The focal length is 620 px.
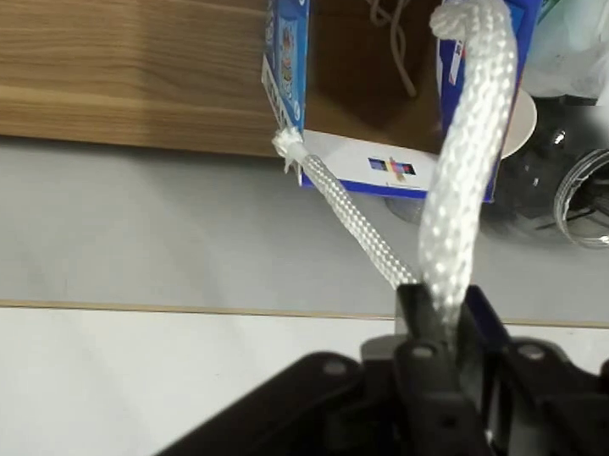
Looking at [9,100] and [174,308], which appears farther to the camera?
[9,100]

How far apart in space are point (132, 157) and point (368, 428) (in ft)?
2.056

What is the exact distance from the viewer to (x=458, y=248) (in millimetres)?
153

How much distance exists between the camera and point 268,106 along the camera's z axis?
681 millimetres

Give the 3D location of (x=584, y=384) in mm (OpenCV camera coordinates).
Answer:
(53, 30, 116)

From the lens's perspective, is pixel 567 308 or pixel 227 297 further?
pixel 567 308

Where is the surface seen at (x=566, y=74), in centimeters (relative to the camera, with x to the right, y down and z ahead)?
(22.5, -13.3, 52.9)

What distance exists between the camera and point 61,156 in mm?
681

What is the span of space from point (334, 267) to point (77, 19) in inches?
13.47

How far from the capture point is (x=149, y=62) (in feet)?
2.095

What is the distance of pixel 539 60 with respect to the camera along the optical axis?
0.552 meters

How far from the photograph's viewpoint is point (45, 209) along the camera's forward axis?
23.78 inches

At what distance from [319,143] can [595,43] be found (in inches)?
10.01

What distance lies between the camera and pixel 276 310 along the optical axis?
547mm

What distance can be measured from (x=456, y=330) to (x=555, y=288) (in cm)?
54.5

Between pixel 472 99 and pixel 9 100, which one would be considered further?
pixel 9 100

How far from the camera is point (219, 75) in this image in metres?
0.656

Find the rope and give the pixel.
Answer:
(470,129)
